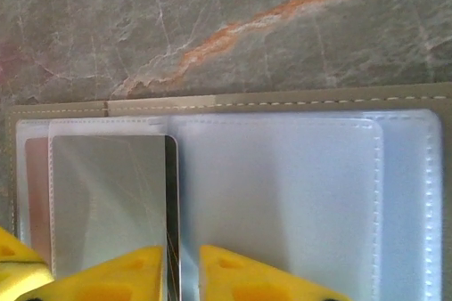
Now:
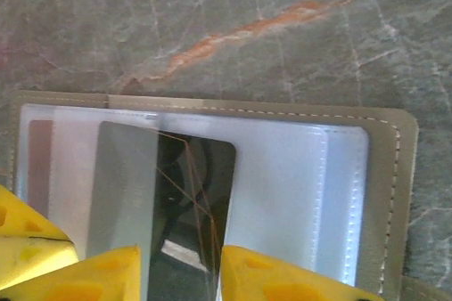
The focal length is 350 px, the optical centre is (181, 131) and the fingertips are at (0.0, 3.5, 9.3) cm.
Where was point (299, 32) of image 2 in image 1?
[344, 11]
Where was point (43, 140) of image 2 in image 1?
[40, 158]
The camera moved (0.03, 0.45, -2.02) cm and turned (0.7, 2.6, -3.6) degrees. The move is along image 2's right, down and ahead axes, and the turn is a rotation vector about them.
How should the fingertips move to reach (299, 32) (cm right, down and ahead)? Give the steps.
In image 1: (344, 11)
Lens distortion: small
With the camera's turn undone = (344, 11) rotated by (-0.7, -2.6, 3.6) degrees = (331, 28)
Parallax in x = 331 - 299 = 32 px
Pixels from centre = 331 - 181 = 150 px
Depth = (focal length * move right - pixels from centre * move ahead) / parallax = (350 * 0.03 - 150 * (-2.02)) / 32 = (10.5 - (-303)) / 32 = 313.5 / 32 = 9.8 cm
Right of the camera = (x - centre x) * depth / focal length = (299 - 181) * 9.8 / 350 = 3.3 cm
Down from the camera = (y - centre y) * depth / focal length = (32 - 131) * 9.8 / 350 = -2.8 cm
From the fingertips = (right, down, depth) - fingertips = (3.3, -2.8, 9.8) - (0.0, 3.5, 9.3) = (3.3, -6.3, 0.5) cm
Between the fingers? no
